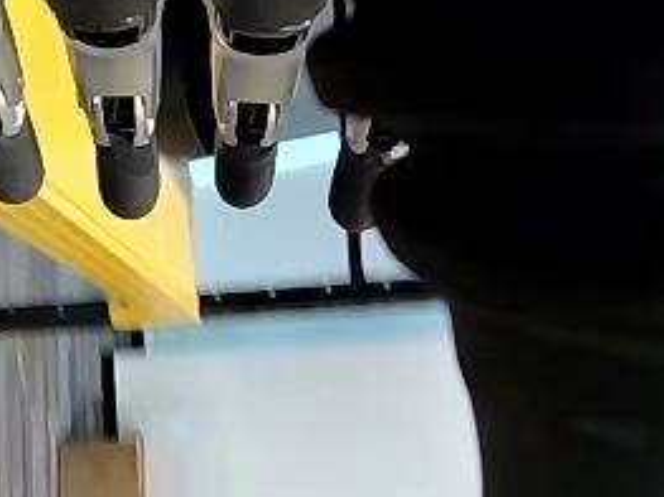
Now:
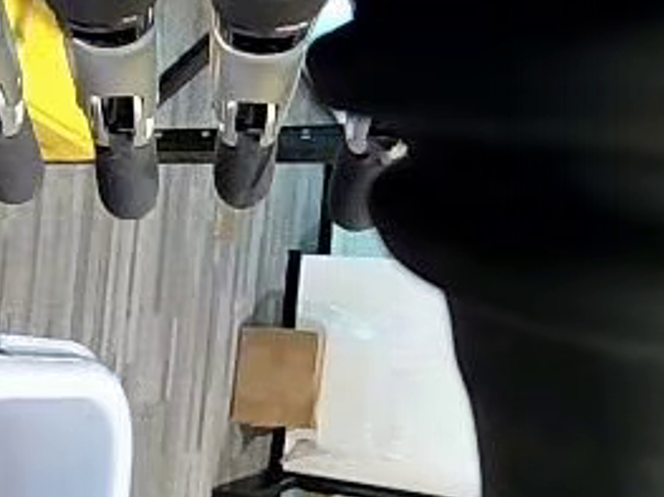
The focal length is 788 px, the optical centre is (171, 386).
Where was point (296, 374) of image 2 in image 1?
[119, 486]
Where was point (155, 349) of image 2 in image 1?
out of view
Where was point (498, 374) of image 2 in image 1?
on the gripper
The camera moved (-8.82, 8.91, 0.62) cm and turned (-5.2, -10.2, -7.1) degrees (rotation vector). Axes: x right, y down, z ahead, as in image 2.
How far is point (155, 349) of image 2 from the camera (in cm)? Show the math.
In image 1: out of view, so can't triangulate
Depth ≈ 128.7 cm
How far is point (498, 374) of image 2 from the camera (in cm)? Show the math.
In image 1: it moves with the camera, so can't triangulate
Depth ≈ 6.2 cm
